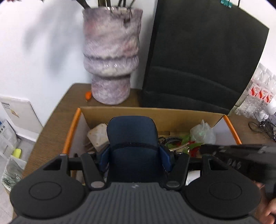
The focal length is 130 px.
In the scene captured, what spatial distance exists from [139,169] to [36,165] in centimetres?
22.8

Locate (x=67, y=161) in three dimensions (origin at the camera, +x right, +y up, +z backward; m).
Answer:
(-0.051, -0.034, -0.082)

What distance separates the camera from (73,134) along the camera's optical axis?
0.187 metres

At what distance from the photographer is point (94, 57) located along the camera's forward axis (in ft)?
0.749

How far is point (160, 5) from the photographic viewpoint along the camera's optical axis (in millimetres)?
170

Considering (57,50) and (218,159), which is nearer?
(218,159)

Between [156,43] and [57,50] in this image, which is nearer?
[156,43]

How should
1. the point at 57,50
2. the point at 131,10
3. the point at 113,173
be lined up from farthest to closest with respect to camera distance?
the point at 57,50
the point at 131,10
the point at 113,173

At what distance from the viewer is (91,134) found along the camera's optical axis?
226 mm

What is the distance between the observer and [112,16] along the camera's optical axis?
16.8 centimetres

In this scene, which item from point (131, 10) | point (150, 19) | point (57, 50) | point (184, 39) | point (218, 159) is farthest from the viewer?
point (57, 50)

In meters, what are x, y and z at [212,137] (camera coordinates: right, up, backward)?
(0.162, -0.047, -0.239)

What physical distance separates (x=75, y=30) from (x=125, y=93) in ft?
0.815

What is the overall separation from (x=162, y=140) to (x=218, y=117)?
149 mm

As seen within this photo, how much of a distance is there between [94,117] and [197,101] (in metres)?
0.245

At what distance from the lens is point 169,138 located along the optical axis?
10.22 inches

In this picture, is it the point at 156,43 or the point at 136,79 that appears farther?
the point at 136,79

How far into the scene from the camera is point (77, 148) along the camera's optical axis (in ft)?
0.647

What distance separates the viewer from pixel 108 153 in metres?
0.124

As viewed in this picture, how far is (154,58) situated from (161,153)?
7.36 inches

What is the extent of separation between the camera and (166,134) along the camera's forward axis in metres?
0.284

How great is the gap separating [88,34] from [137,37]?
9.9 centimetres

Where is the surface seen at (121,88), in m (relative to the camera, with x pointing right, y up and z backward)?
(-0.037, 0.066, -0.313)
